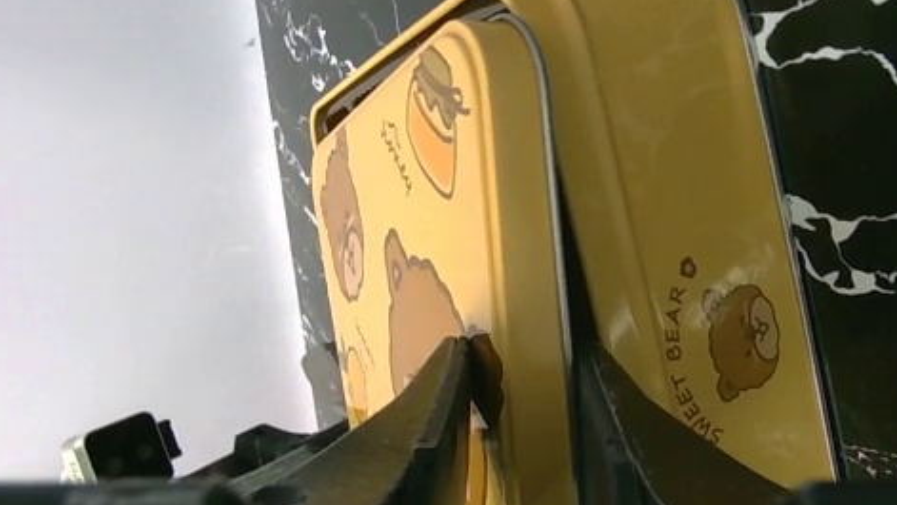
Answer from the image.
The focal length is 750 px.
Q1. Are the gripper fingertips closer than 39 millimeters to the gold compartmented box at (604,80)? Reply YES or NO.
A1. NO

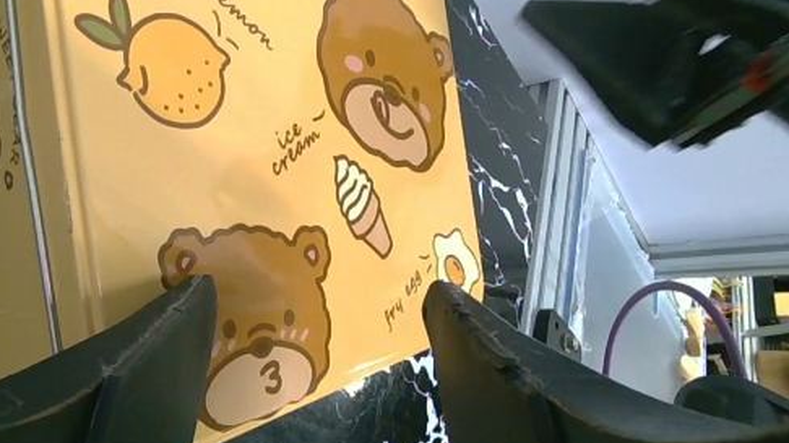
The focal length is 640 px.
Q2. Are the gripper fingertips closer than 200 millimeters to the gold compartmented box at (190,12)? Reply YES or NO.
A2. YES

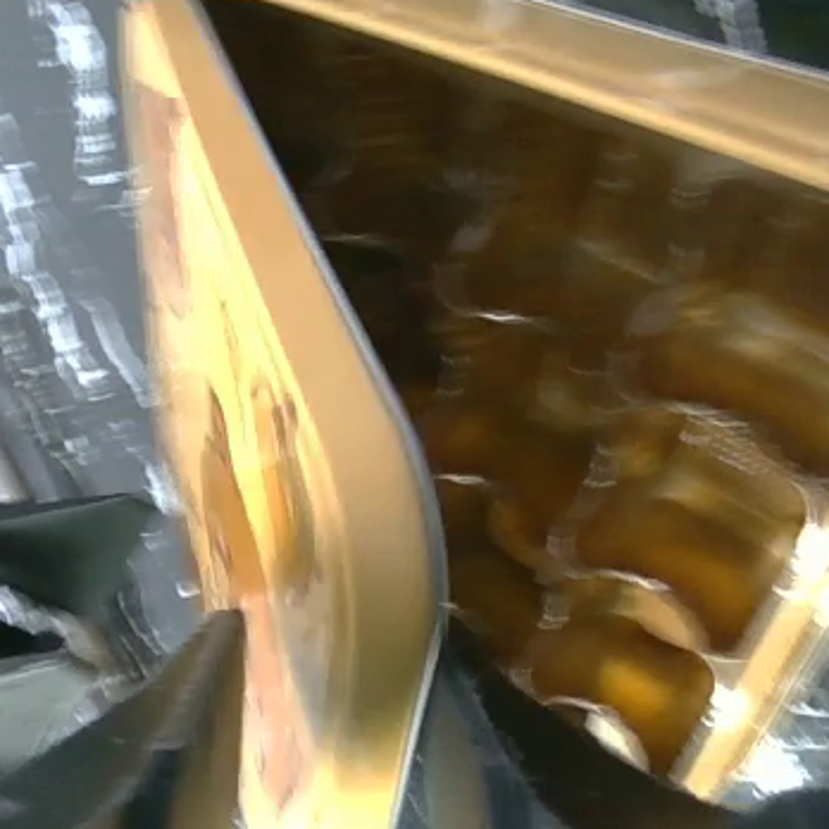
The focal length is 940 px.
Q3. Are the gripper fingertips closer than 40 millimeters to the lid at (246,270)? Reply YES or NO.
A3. NO

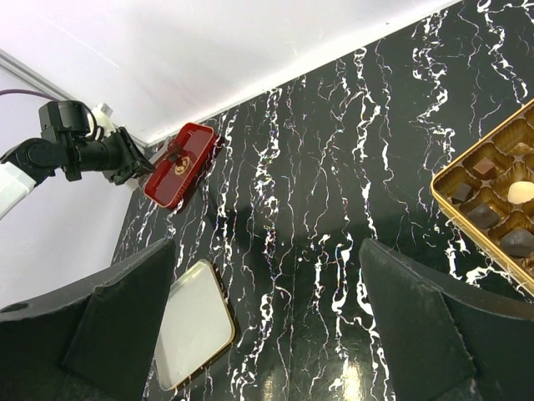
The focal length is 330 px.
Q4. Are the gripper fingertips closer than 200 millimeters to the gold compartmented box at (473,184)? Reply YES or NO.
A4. NO

